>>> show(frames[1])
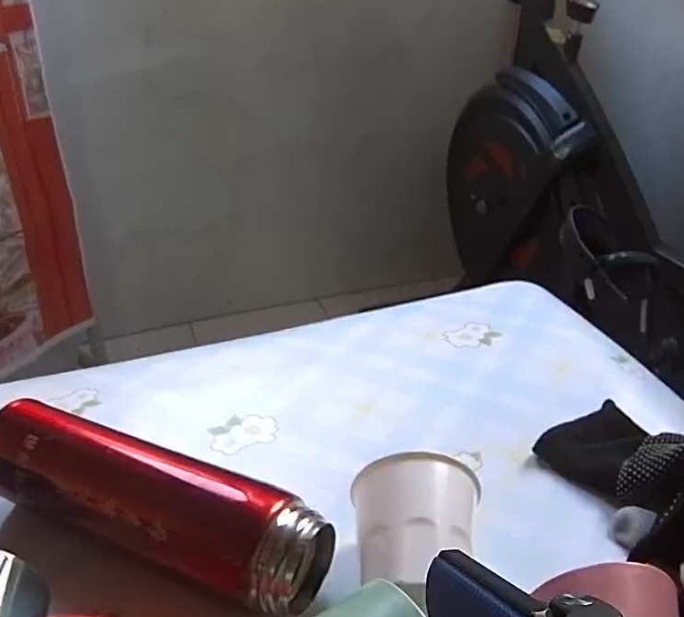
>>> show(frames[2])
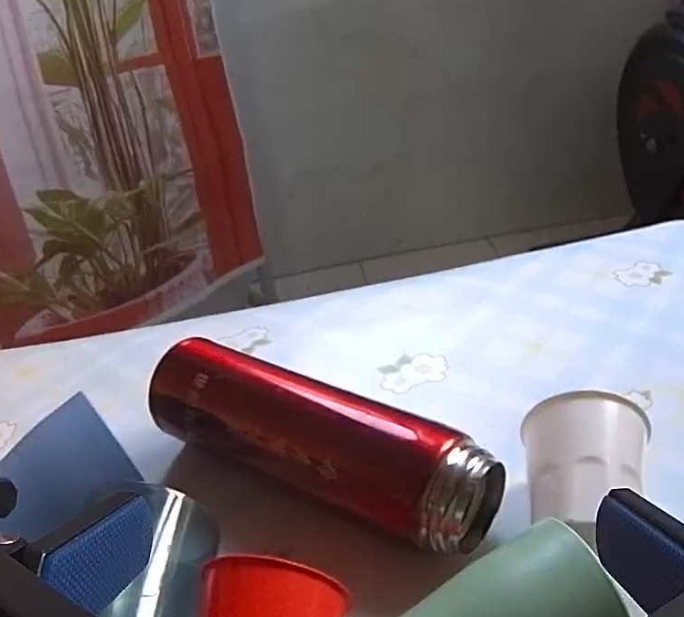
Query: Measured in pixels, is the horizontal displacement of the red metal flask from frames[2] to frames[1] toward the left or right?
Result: left
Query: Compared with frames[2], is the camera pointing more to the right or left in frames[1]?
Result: right
